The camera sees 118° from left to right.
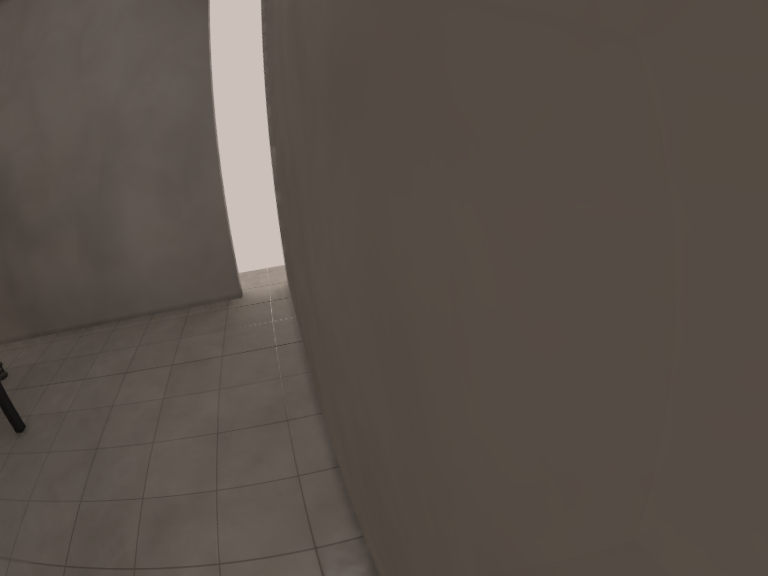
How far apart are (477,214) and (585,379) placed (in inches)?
2.64

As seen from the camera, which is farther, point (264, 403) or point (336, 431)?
point (264, 403)

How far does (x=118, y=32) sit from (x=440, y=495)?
111.10 inches

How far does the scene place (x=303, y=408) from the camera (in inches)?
58.37

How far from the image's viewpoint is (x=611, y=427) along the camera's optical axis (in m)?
0.078

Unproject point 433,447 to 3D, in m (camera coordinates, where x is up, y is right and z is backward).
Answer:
(-0.098, 0.031, -0.214)

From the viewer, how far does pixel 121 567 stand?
720 millimetres

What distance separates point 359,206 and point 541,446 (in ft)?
0.723

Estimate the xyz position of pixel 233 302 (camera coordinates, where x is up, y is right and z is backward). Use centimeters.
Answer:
(-10.2, -105.8, -247.2)

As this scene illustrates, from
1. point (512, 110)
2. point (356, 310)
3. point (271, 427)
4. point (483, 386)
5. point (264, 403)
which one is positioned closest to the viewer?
point (512, 110)

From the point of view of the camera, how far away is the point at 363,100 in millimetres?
225

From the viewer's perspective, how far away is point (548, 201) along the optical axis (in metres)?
0.091

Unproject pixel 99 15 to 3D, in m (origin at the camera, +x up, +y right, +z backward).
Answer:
(1.772, -1.850, -1.441)

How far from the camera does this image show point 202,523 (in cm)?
93.9

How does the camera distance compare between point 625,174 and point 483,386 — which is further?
point 483,386

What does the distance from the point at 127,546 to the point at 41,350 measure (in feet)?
6.572

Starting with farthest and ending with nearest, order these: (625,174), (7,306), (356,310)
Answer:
1. (7,306)
2. (356,310)
3. (625,174)

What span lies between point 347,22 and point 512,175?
0.699 feet

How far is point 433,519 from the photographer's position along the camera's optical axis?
0.239 meters

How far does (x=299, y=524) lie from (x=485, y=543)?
3.465 ft

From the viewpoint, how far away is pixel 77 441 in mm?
1185

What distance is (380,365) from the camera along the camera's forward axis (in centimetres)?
30.9

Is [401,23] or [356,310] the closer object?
[401,23]
